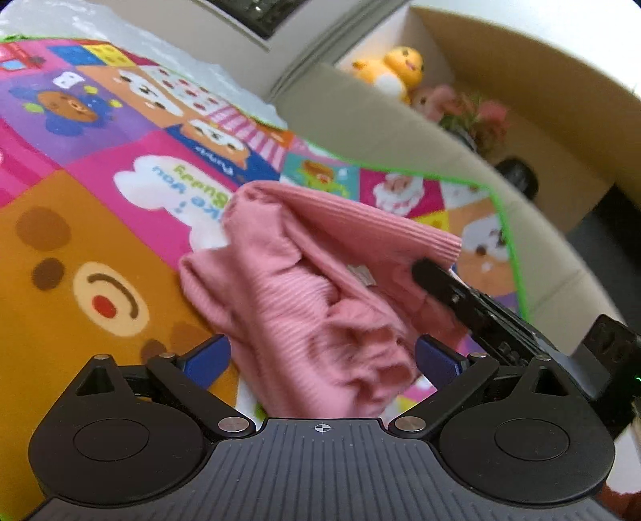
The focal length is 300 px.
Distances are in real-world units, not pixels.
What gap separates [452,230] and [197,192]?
448 millimetres

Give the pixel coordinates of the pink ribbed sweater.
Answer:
(321, 289)

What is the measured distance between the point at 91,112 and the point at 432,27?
1500 millimetres

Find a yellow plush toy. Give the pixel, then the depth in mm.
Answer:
[397,68], 1074 mm

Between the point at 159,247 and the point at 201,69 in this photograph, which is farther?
the point at 201,69

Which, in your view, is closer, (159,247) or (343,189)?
(159,247)

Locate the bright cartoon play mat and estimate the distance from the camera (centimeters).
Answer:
(100,209), 16.5 centimeters

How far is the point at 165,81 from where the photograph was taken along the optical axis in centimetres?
45.5

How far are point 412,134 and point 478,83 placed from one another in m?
0.974

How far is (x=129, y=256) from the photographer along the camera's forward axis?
0.166m

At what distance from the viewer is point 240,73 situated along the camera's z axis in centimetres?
167.6

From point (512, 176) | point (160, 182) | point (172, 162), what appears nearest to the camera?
point (160, 182)

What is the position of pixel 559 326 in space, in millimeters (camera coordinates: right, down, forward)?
(389, 101, 361)

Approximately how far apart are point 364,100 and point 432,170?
0.399m

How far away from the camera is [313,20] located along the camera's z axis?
1.532 m

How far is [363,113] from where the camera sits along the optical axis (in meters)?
0.810

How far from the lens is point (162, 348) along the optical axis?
146 mm

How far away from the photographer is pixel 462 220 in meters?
0.519

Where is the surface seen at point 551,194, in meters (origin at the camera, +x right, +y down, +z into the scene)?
(0.858, -0.261, 0.840)

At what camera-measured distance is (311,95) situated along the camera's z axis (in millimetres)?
1033
